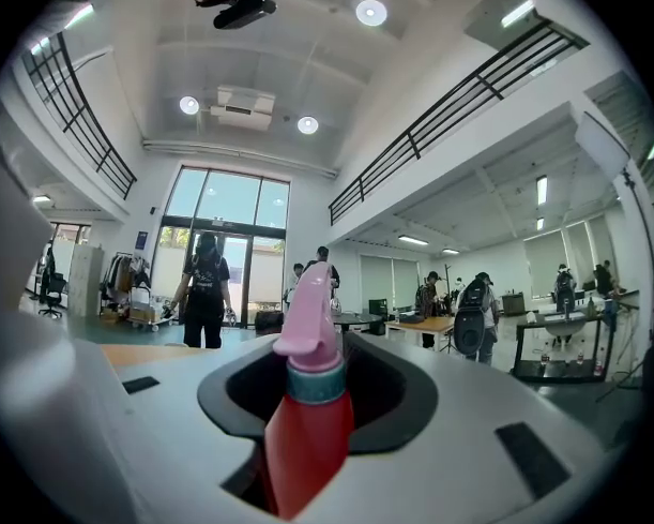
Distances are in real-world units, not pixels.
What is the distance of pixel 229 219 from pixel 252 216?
59.7cm

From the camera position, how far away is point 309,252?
425.0 centimetres

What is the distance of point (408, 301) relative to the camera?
5.535 metres

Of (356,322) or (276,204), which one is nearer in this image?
(356,322)

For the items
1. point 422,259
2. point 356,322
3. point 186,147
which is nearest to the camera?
point 356,322

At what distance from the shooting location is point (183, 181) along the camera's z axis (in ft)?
10.861

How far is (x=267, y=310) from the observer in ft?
12.392

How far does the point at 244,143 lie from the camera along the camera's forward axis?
3.666 meters

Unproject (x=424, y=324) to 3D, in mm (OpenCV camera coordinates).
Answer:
(1421, 914, 2098)

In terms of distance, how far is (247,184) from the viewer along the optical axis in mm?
4090

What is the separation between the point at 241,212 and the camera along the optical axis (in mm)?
3888

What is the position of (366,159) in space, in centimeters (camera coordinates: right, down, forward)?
(92.8, -236.1, 328.1)

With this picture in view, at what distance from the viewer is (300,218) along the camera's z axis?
431.1 cm

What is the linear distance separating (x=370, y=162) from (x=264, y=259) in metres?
3.455

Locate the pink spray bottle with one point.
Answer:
(308,412)

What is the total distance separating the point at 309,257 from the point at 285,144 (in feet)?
11.901

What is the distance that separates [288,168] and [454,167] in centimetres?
434.0
